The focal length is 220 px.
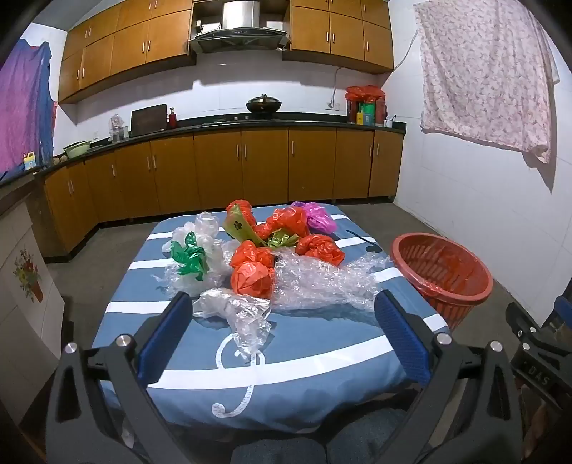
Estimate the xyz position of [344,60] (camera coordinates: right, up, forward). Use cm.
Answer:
(58.3, 173.2, 162.7)

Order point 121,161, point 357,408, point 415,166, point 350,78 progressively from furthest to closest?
point 350,78 > point 415,166 > point 121,161 > point 357,408

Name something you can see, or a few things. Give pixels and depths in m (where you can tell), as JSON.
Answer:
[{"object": "clear bag", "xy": [240, 314]}, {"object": "green foil wrap", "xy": [191, 257], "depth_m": 0.307}, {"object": "blue striped table", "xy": [304, 357], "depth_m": 0.240}, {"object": "pink bag", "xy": [318, 216], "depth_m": 0.496}]

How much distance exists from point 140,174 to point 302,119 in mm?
1647

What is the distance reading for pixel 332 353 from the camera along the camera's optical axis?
24.2 centimetres

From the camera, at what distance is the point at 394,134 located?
1766 mm

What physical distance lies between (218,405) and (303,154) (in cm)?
178.2

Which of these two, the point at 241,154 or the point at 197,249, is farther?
the point at 241,154

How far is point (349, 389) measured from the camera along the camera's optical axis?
7.78 inches

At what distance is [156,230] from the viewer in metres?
0.544

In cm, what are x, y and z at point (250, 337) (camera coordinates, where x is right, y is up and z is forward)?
(-4.5, -12.8, 25.0)

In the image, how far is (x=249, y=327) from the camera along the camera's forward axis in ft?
0.838

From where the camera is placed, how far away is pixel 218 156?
160.1 cm

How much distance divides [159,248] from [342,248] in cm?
42.2

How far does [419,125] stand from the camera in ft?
5.050

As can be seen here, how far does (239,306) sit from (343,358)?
15.1 cm

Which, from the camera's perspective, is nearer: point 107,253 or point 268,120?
point 107,253

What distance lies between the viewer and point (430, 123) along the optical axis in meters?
1.382
